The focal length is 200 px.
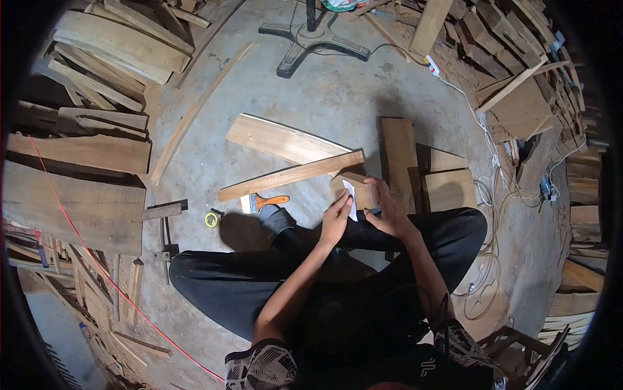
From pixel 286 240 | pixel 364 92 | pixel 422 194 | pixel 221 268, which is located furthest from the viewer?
pixel 364 92

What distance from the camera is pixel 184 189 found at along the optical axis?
751 millimetres

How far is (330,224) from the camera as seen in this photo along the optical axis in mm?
486

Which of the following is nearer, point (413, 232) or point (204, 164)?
point (413, 232)

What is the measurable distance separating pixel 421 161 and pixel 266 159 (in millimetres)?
635

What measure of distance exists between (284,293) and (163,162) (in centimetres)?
79.9

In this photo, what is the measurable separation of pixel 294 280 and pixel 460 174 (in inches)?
30.00

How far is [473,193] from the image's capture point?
65.4cm

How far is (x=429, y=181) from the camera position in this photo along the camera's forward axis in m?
0.665

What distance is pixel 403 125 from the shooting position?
0.760m

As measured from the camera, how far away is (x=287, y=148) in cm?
73.4

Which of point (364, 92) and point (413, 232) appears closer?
point (413, 232)

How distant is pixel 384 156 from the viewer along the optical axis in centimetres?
75.3

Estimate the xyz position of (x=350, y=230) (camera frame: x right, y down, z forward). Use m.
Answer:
(0.131, 0.098, 0.616)

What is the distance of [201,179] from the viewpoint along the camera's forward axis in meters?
0.752

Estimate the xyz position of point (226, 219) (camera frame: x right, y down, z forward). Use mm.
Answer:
(-325, 82, 738)

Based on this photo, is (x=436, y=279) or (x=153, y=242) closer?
(x=436, y=279)

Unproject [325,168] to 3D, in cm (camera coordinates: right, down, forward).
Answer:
(5.6, -10.7, 70.5)

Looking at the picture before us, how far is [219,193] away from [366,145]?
0.617 m

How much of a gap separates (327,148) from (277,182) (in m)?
0.225

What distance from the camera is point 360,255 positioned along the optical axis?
0.728 meters

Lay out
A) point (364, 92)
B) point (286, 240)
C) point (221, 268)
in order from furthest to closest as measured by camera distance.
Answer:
point (364, 92) → point (286, 240) → point (221, 268)

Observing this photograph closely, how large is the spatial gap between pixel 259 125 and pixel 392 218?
605 mm
